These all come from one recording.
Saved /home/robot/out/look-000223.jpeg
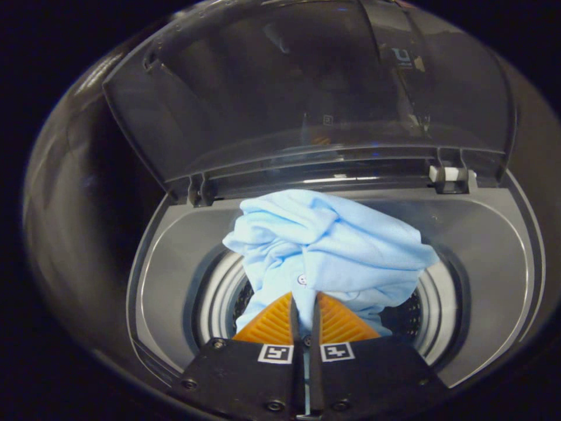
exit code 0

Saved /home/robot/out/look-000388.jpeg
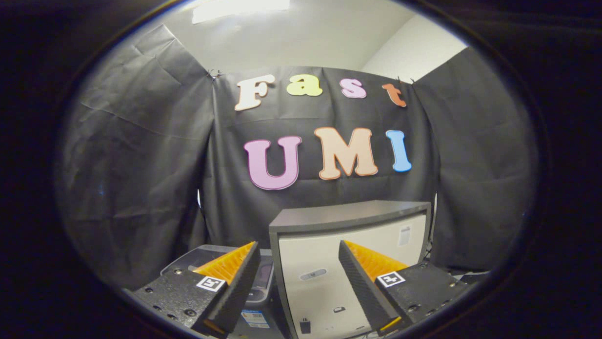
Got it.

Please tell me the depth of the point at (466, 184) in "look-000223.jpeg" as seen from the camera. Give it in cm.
8.5 centimetres.
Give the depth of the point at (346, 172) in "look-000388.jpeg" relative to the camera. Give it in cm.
76.0 centimetres.
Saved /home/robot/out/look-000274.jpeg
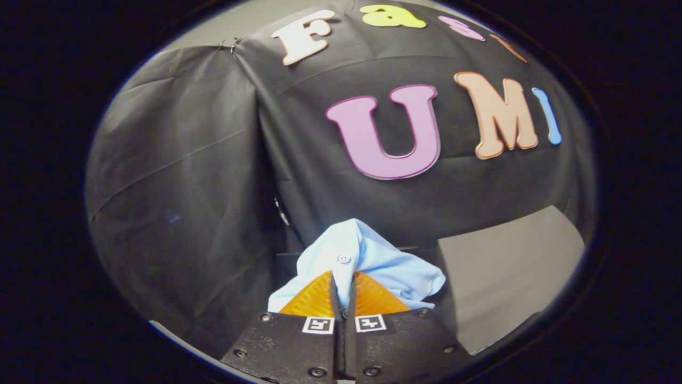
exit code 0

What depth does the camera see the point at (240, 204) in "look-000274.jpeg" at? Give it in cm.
39.8 centimetres.
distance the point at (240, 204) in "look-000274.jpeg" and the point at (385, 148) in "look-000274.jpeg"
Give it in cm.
41.8 centimetres.
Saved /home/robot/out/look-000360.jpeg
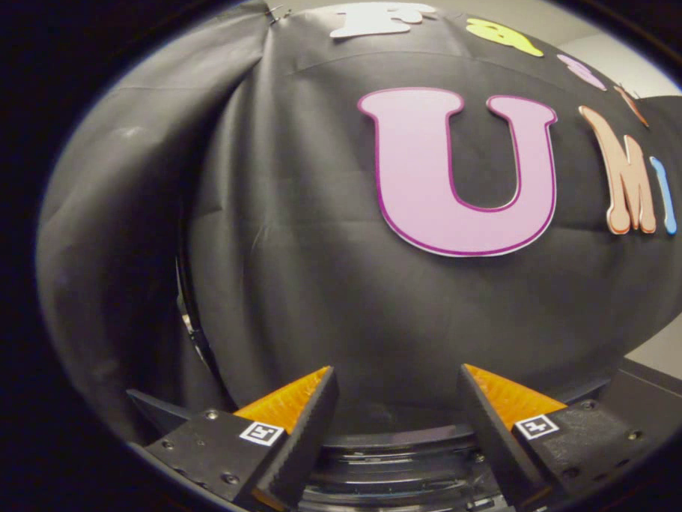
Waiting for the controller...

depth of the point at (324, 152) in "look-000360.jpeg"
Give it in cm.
29.7 centimetres.
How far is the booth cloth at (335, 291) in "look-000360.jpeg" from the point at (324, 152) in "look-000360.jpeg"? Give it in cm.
20.3 centimetres.
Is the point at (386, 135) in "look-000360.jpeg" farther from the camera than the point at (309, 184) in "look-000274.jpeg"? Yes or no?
No.
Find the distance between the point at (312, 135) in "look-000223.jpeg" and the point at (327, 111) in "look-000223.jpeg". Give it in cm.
2.4 centimetres.
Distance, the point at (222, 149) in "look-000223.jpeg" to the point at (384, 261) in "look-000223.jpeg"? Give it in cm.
16.2 centimetres.
